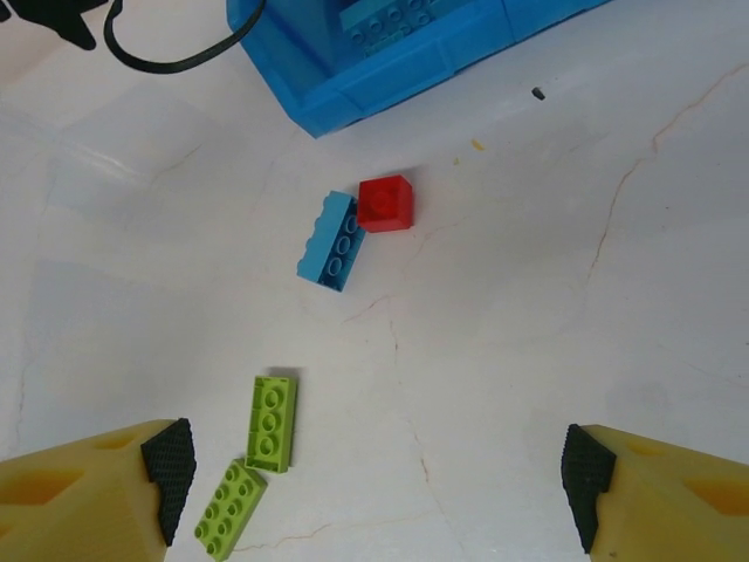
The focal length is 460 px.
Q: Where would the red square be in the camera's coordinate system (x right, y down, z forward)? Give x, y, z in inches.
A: [0.3, -2.0, 11.9]
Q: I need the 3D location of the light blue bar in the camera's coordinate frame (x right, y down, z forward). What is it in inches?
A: [-1.1, -1.1, 12.0]
